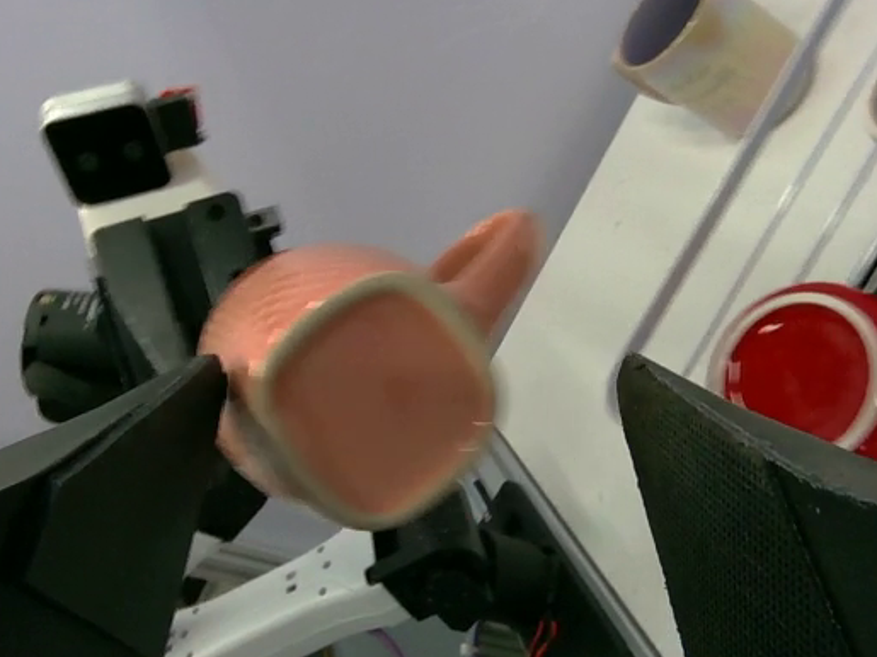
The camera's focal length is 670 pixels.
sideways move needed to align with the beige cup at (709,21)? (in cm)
Right: 19.5 centimeters

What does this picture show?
A robot arm holds a peach-pink mug beside a white table with other cups on it, seen between two dark gripper jaws.

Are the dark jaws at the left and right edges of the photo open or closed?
Open

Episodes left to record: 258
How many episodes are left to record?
258 episodes

